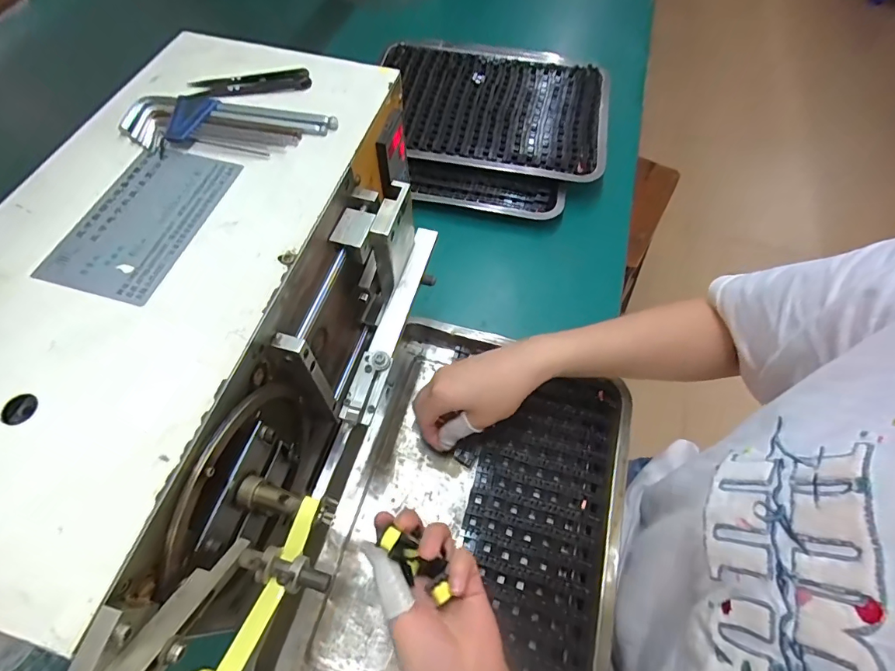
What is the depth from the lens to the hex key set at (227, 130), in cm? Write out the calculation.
Opposite edges: (120, 120), (338, 128)
Physical span across the view ≈ 16.9 cm
Span in the image = √((338 - 120)² + (128 - 120)²) = 218 px
Focal length ≈ 460 px
Depth = focal length × physical span / span in the image = 460 × 16.9 / 218 = 35.7 cm
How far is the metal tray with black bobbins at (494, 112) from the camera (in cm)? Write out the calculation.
Opposite edges: (381, 63), (608, 83)
Physical span across the view ≈ 36.6 cm
Span in the image = √((608 - 381)² + (83 - 63)²) = 228 px
Depth = focal length × physical span / span in the image = 460 × 36.6 / 228 = 73.8 cm
